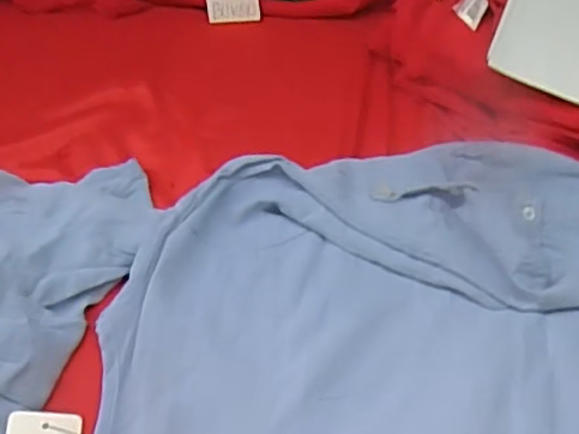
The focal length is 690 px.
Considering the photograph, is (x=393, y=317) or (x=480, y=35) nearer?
(x=393, y=317)

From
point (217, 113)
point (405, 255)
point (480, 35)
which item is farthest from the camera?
point (217, 113)

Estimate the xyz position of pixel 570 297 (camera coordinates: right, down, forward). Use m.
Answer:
(0.209, 0.060, 0.495)

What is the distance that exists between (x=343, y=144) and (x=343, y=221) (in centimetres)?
10.3

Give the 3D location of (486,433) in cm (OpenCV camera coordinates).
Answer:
(13.1, 14.4, 44.1)

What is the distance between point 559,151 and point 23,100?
496 mm

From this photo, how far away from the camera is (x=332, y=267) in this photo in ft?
1.76

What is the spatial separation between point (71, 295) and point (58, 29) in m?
0.35

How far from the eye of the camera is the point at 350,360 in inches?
19.13

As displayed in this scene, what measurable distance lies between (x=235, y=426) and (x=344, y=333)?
0.10 meters

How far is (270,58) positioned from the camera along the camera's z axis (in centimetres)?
70.4

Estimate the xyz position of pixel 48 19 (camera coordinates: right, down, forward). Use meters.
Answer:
(-0.253, -0.207, 0.767)

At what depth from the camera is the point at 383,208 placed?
21.47 inches

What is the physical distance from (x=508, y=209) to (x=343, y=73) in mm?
237

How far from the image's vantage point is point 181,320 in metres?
0.51

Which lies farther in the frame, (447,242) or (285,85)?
(285,85)

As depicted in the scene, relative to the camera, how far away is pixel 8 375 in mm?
473

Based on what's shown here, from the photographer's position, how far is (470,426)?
17.52 inches

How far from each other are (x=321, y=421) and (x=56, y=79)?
44.0 centimetres

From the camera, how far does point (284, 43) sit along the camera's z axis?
28.01 inches

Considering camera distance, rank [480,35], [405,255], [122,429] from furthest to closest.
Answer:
[480,35] > [405,255] > [122,429]

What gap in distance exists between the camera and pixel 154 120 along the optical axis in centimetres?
65.8

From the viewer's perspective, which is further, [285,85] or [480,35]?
[285,85]
